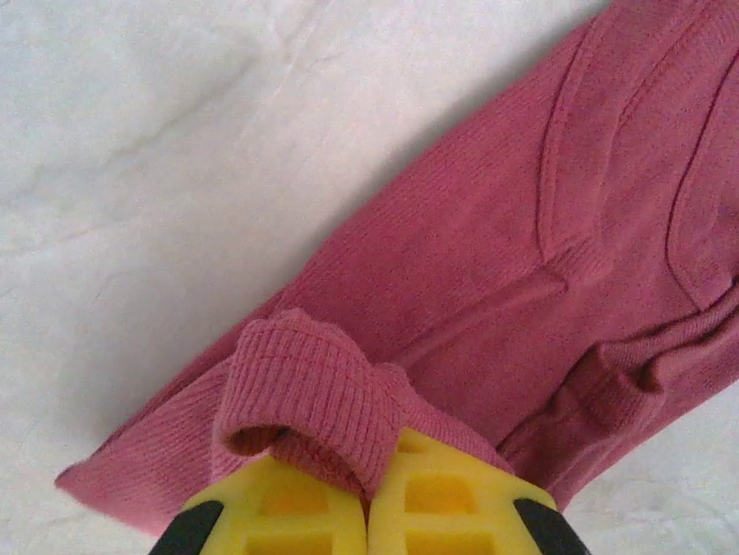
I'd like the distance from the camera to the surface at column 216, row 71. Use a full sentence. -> The distance from the camera to the surface at column 216, row 71 is 12 centimetres.
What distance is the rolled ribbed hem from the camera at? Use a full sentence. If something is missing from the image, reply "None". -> Relative to the camera, the rolled ribbed hem sits at a depth of 7 centimetres.
